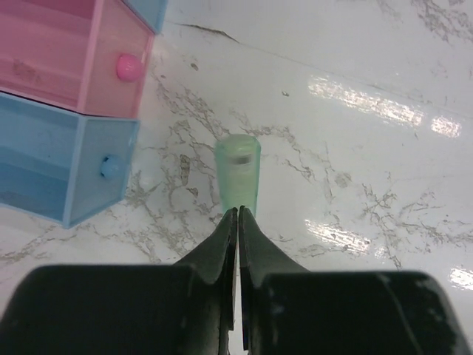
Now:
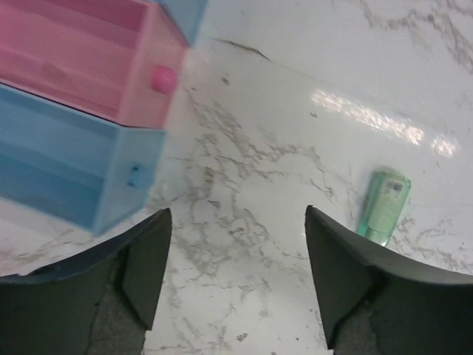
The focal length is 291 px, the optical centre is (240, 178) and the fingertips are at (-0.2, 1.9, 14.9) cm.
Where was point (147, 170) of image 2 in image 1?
[119, 160]
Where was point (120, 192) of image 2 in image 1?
[90, 183]
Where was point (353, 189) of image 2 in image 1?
[331, 167]
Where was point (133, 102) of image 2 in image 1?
[94, 90]
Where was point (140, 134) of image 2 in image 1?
[105, 124]
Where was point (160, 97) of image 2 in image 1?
[127, 86]
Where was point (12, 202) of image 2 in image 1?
out of view
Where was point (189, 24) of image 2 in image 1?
[152, 10]
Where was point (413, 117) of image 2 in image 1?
[388, 90]
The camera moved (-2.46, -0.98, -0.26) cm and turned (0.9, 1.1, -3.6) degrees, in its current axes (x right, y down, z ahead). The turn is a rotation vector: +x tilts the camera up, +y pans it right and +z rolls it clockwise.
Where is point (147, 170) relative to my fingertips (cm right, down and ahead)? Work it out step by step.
Same point in image 1: (119, 160)
Lens distortion: small
Without the rotation = (119, 160) rotated by (-0.9, -1.1, 3.6) degrees = (114, 157)
Parallax in x = 114 - 147 = -33 px
Pixels from centre = 114 - 240 = -126 px
Depth = (focal length * move right - pixels from centre * move ahead) / parallax = (291 * (-2.46) - (-126) * (-0.26)) / (-33) = (-715.86 - 32.76) / (-33) = -748.62 / (-33) = 22.7 cm
Right of the camera = (x - centre x) * depth / focal length = (147 - 240) * 22.7 / 291 = -7.3 cm
Down from the camera = (y - centre y) * depth / focal length = (170 - 178) * 22.7 / 291 = -0.6 cm
From the fingertips = (right, down, depth) - fingertips = (-7.3, -0.6, 22.7) - (-0.2, 1.9, 14.9) = (-7.1, -2.5, 7.8) cm
Between the fingers? no
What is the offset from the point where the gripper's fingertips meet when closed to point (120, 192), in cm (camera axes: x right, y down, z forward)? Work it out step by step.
Same point in image 1: (90, 183)
Lens distortion: small
Without the rotation = (90, 183) rotated by (-0.9, -1.1, 3.6) degrees = (83, 178)
Parallax in x = 83 - 120 = -37 px
Pixels from centre = 83 - 240 = -157 px
Depth = (focal length * move right - pixels from centre * move ahead) / parallax = (291 * (-2.46) - (-157) * (-0.26)) / (-37) = (-715.86 - 40.82) / (-37) = -756.68 / (-37) = 20.5 cm
Right of the camera = (x - centre x) * depth / focal length = (120 - 240) * 20.5 / 291 = -8.5 cm
Down from the camera = (y - centre y) * depth / focal length = (192 - 178) * 20.5 / 291 = 1.0 cm
From the fingertips = (right, down, depth) - fingertips = (-8.5, 1.0, 20.5) - (-0.2, 1.9, 14.9) = (-8.3, -0.9, 5.6) cm
Between the fingers? no
